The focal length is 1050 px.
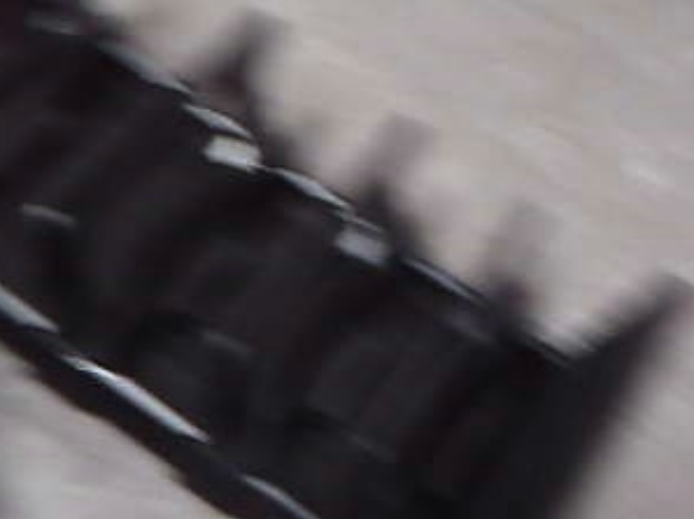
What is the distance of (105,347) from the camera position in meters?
0.306

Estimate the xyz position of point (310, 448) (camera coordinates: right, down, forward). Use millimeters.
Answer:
(-11, 57, 313)

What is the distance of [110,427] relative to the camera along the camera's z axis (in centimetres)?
32.4

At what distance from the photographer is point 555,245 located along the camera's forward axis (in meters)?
0.413

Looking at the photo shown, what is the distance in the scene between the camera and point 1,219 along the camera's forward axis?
0.307m

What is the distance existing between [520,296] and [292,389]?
0.378 feet

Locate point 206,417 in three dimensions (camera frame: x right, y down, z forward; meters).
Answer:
(-0.041, 0.046, 0.302)

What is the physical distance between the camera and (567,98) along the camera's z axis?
1.500 ft

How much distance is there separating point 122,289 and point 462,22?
221mm

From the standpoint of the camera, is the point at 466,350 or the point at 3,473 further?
the point at 466,350

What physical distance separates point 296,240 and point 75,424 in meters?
0.093

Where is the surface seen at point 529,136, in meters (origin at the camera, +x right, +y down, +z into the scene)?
(0.075, -0.050, 0.440)

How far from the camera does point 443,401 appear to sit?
0.332 metres

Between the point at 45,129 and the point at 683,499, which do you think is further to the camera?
the point at 683,499

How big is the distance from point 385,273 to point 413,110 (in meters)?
0.102

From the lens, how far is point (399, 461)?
31.2cm

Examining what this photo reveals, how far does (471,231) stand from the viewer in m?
0.405

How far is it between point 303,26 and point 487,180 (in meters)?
0.097

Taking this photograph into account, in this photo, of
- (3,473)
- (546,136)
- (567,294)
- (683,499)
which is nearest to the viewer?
(3,473)

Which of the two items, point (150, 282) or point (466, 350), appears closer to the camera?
point (150, 282)

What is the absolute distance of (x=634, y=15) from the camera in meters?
0.498

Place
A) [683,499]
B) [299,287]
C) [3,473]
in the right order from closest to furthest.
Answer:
[3,473] < [299,287] < [683,499]

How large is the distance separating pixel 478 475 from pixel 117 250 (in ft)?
0.426
